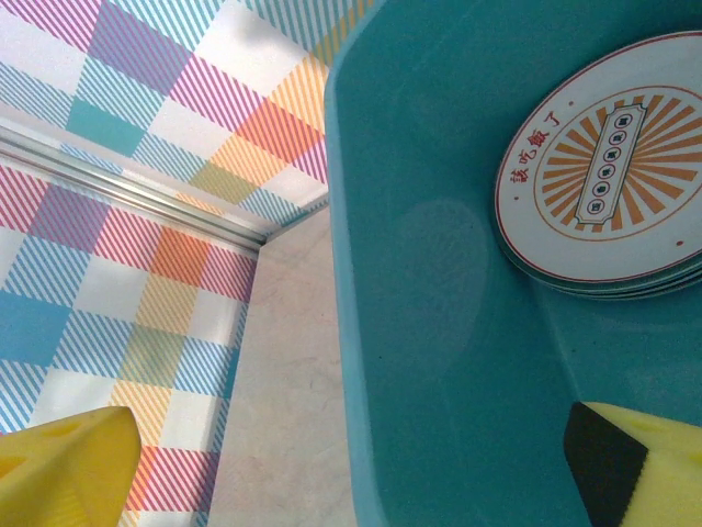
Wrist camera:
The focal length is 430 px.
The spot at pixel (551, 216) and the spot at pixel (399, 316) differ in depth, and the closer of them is the spot at pixel (399, 316).
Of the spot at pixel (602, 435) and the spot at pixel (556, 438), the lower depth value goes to the spot at pixel (602, 435).
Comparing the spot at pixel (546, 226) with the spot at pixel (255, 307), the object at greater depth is the spot at pixel (255, 307).
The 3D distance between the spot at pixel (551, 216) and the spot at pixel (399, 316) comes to seventeen centimetres.
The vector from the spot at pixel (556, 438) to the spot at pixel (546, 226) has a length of fourteen centimetres.
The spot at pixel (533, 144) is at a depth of thirty-four centimetres.
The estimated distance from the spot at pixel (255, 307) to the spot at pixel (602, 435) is sixty-eight centimetres.
